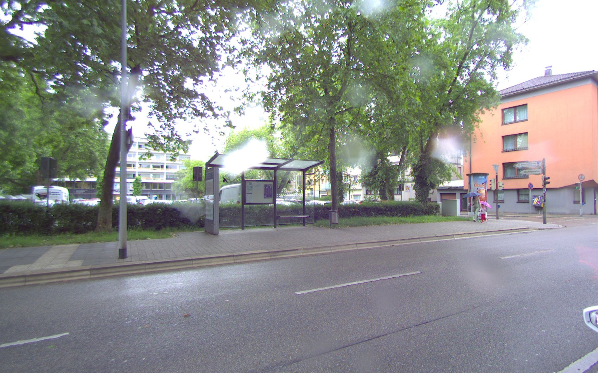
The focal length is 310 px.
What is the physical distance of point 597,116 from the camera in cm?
2831

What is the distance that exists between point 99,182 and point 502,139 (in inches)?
1446

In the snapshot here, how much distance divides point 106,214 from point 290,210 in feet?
27.2

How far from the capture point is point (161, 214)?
13.3 metres

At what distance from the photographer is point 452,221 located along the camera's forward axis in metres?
15.8

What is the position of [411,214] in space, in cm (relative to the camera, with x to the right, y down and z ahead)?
(684, 152, 1901)

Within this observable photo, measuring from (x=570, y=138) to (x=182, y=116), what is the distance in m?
32.8

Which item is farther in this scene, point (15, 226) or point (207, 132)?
point (207, 132)

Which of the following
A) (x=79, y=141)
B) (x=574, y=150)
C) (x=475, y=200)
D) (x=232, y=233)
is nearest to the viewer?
(x=232, y=233)

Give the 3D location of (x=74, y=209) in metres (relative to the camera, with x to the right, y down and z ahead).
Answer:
(-8.34, 0.74, 11.27)

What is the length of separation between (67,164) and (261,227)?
195ft

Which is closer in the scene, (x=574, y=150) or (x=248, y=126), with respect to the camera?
(x=574, y=150)

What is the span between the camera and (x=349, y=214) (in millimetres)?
18028

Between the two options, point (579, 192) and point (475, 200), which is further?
point (579, 192)

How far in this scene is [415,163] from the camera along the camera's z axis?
21.2 meters

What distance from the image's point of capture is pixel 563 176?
28126 mm

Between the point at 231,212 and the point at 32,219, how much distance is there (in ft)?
24.4

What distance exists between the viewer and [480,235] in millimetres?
12390

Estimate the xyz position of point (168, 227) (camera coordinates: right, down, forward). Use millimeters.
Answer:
(-5308, 1516, 12311)

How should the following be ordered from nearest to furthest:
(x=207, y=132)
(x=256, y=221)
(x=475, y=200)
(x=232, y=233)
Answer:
1. (x=232, y=233)
2. (x=207, y=132)
3. (x=256, y=221)
4. (x=475, y=200)

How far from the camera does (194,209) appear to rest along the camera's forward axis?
1358 centimetres

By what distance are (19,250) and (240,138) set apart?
35.2 m

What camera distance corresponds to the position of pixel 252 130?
40.9m
